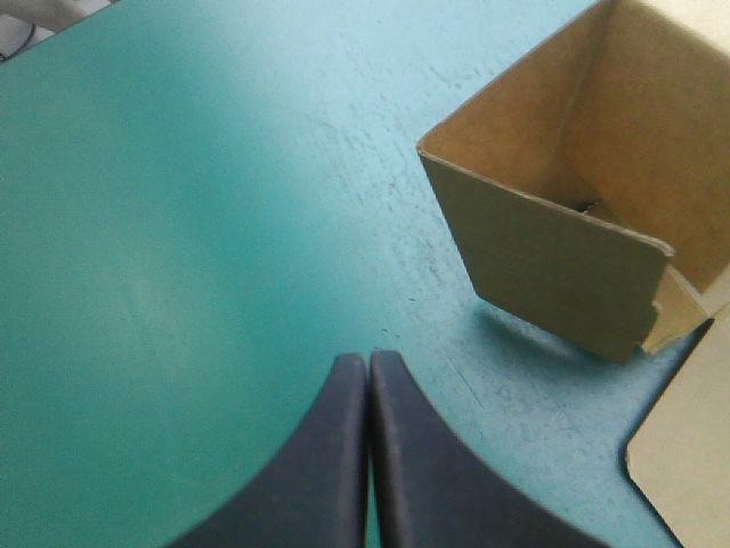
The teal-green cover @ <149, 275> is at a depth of 454 millimeters.
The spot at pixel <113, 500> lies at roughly 398 millimeters from the camera.
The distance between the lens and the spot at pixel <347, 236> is 431 millimeters.
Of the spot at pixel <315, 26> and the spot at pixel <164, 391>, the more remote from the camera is the spot at pixel <315, 26>.
